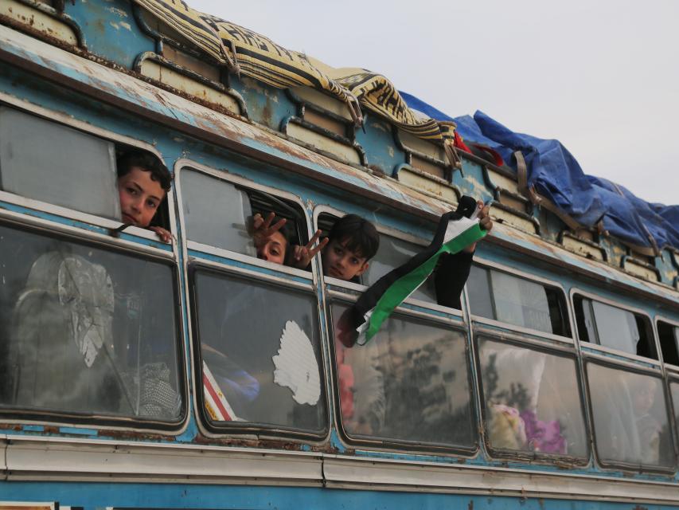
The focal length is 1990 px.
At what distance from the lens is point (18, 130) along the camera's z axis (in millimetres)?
6125

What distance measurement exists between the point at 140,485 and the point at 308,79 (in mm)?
3674

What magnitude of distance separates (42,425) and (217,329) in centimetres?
155

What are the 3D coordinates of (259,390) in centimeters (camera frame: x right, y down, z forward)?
(-29, 50, 732)

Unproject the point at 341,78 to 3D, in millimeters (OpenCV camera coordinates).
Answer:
(13, -955, 10766)

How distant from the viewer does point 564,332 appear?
11.6 m

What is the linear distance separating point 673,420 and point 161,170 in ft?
23.2

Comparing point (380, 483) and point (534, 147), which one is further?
point (534, 147)

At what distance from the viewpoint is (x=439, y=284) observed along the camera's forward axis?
9809 millimetres

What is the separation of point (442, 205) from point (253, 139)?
291 cm

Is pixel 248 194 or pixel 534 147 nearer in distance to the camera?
pixel 248 194

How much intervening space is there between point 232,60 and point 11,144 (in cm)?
259

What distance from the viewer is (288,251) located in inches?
320

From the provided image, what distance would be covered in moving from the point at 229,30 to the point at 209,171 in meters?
1.43

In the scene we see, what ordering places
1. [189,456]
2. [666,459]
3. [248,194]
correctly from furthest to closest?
[666,459], [248,194], [189,456]

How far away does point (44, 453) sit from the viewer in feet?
18.3

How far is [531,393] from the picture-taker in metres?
10.6

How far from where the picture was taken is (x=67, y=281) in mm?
6093

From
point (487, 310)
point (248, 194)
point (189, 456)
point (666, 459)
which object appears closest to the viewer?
point (189, 456)

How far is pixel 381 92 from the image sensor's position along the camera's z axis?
35.1 feet

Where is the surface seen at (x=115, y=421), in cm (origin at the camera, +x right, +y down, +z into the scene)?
(-68, 51, 608)

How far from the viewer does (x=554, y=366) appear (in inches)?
438

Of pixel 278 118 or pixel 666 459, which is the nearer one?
pixel 278 118
